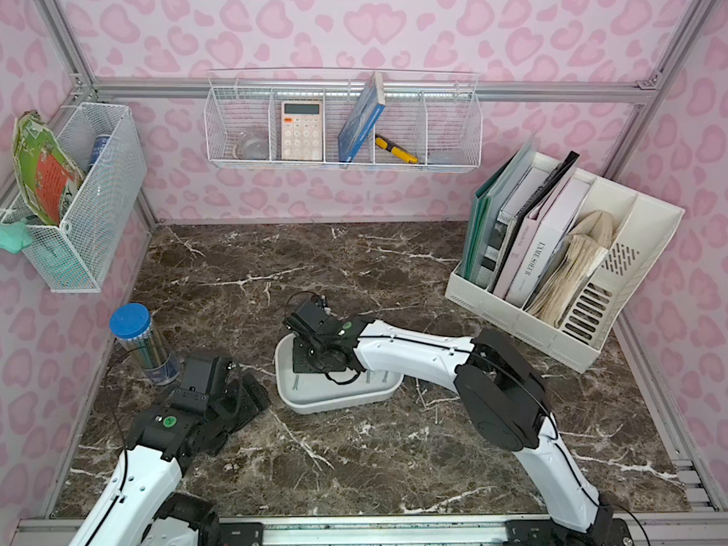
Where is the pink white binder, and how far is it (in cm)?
(540, 233), 87.1 cm
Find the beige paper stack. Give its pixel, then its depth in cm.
(588, 243), 87.7 cm
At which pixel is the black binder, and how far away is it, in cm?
(568, 162), 90.0 cm
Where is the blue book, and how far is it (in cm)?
(366, 114), 89.4 cm
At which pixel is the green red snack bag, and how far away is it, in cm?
(47, 173), 76.8 cm
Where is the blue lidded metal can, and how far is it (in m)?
(133, 327), 0.784 m
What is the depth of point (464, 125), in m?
1.02
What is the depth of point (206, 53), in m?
0.94
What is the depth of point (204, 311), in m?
1.05
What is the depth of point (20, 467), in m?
0.79
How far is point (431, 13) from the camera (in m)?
0.88
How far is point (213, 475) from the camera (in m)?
0.82
